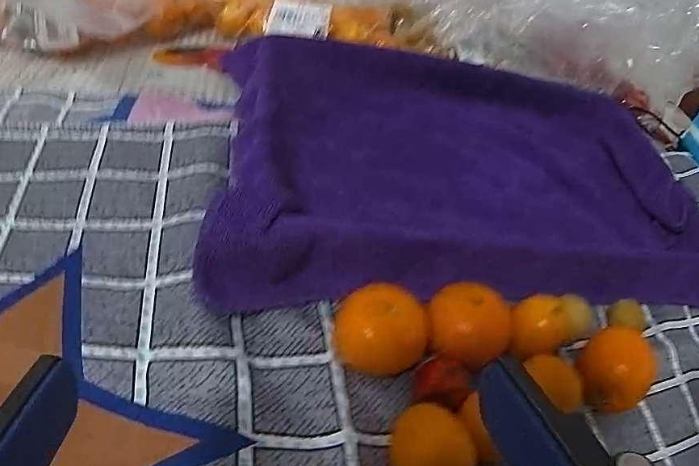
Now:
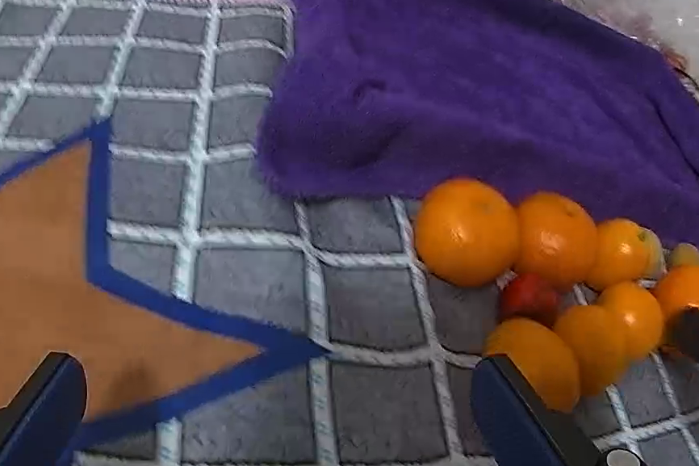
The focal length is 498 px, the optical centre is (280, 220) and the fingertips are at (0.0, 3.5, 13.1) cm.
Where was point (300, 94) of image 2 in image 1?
[223, 226]
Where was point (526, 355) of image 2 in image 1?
[423, 437]
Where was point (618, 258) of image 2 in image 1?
[533, 332]
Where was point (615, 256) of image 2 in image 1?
[530, 331]
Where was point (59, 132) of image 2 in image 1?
[39, 264]
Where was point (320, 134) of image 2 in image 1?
[243, 259]
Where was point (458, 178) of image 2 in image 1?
[372, 282]
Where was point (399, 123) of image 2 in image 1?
[310, 241]
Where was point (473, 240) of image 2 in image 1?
[378, 339]
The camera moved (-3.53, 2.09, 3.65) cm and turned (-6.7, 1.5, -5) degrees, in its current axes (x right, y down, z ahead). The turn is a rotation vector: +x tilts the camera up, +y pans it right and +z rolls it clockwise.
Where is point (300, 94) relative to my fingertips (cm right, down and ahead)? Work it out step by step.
Same point in image 1: (223, 226)
Lens distortion: small
Without the rotation = (223, 226) rotated by (6.7, -1.5, 5) degrees = (212, 162)
Disparity in x = 212 − 300 = -88 px
Pixels from centre = 212 − 280 = -68 px
Depth = (focal length × move right − pixels from centre × move ahead) ÷ disparity = (498 × (-3.53) − (-68) × 3.65) ÷ (-88) = (-1757.94 − (-248.2)) ÷ (-88) = -1509.74 ÷ (-88) = 17.2 cm
Right of the camera = (x − centre x) × depth ÷ focal length = (300 − 280) × 17.2 ÷ 498 = 0.7 cm
Down from the camera = (y − centre y) × depth ÷ focal length = (94 − 220) × 17.2 ÷ 498 = -4.4 cm
Offset = (right, down, depth) − fingertips = (0.7, -4.4, 17.2) − (0.0, 3.5, 13.1) = (0.7, -7.9, 4.1) cm
Would the fingertips close on that exact spot? no
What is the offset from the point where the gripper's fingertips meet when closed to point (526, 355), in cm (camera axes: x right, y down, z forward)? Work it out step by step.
Same point in image 1: (423, 437)
Lens distortion: too large to triangulate
Estimated depth ≈ 13.5 cm
Right of the camera ≈ 7.5 cm
Down from the camera ≈ 4.1 cm
Offset = (right, down, depth) − fingertips = (7.5, 4.1, 13.5) − (0.0, 3.5, 13.1) = (7.5, 0.6, 0.4) cm
Would the fingertips close on that exact spot? no
